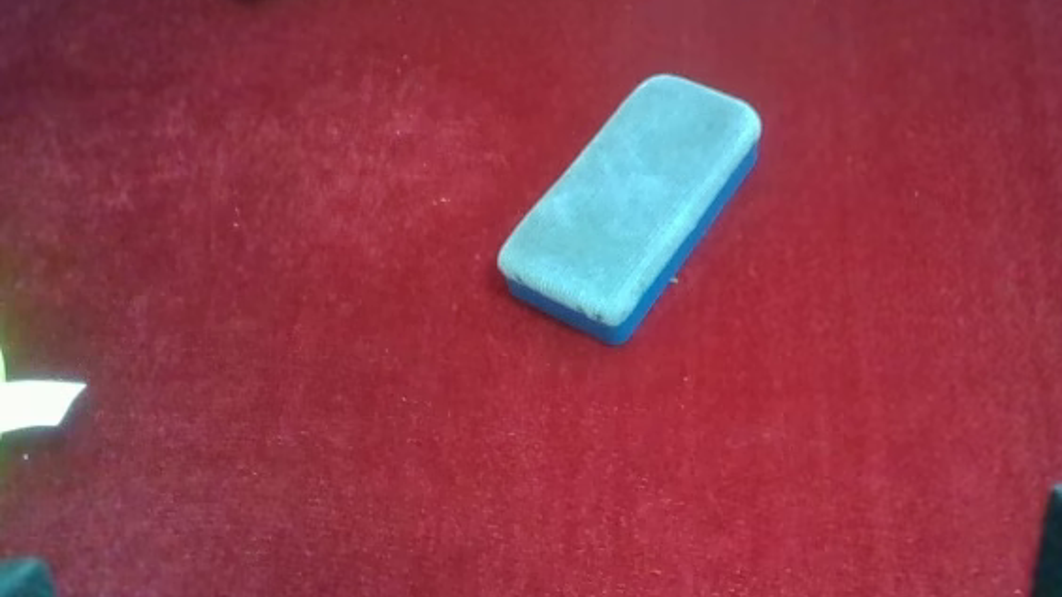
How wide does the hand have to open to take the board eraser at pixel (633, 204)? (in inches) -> 2 in.
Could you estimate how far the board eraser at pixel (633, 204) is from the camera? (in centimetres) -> 43 cm.
